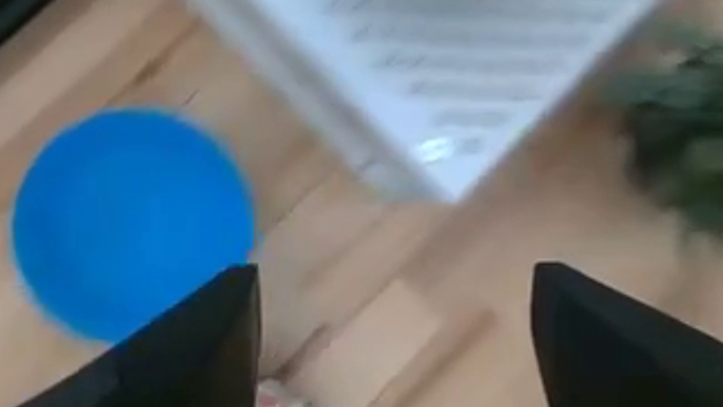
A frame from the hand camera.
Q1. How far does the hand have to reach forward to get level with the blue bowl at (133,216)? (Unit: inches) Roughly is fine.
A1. 11 inches

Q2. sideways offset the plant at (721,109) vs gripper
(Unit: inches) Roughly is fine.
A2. Right: 7 inches

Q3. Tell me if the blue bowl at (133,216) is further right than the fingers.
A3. No

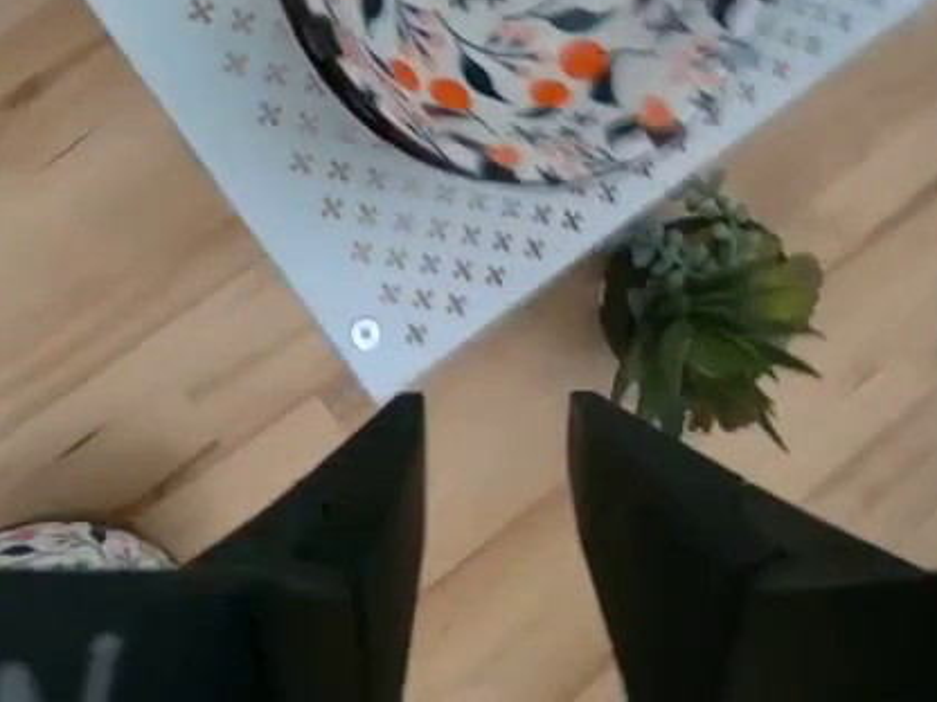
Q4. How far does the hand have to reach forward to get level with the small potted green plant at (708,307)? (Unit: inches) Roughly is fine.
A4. 9 inches

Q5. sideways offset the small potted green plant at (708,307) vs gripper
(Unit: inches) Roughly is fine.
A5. Right: 4 inches

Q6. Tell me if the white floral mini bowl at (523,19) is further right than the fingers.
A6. Yes

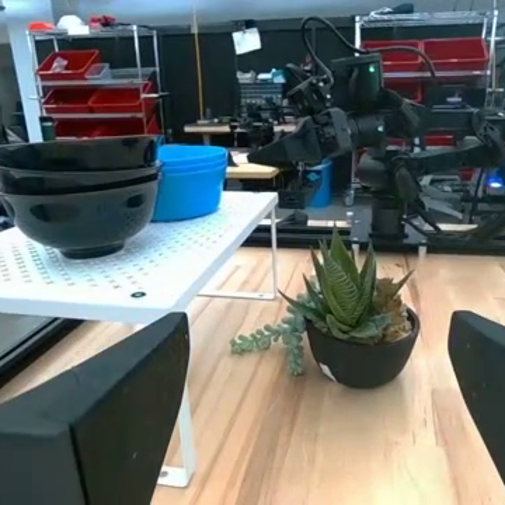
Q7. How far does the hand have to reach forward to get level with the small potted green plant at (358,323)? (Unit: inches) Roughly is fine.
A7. 10 inches

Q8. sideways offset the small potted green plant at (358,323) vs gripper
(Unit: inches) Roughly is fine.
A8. Right: 2 inches

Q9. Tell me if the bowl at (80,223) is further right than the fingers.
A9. No

